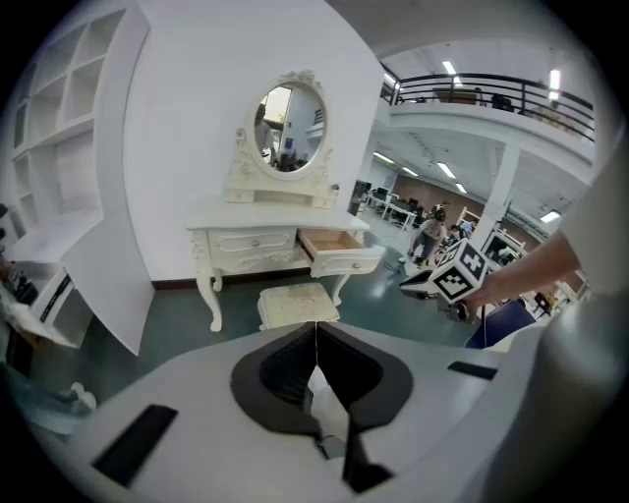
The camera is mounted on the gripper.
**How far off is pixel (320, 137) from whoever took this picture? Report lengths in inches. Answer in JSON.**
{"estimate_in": 34.4}

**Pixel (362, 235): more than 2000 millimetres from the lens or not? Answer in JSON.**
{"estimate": false}

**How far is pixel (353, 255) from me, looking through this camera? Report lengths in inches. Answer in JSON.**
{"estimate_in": 24.3}

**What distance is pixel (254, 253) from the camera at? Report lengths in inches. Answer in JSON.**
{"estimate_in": 26.1}

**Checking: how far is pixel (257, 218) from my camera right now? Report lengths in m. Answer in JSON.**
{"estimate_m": 0.622}

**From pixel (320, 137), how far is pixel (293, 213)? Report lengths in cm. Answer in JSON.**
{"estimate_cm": 61.6}

